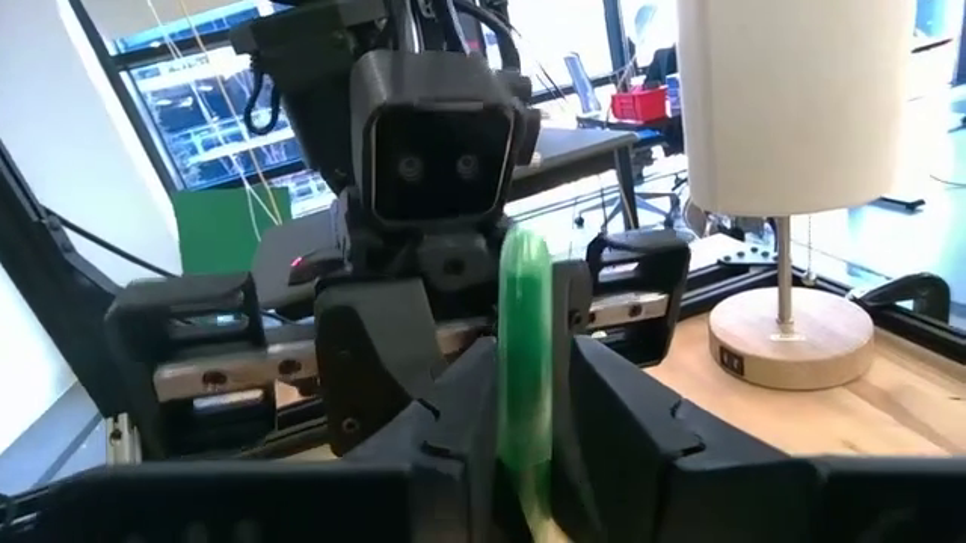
**Question:** How far off is the green marker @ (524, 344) from the fingertips in each gripper direction?
**Answer:** 0.005m left / 0.012m up / 0.018m back

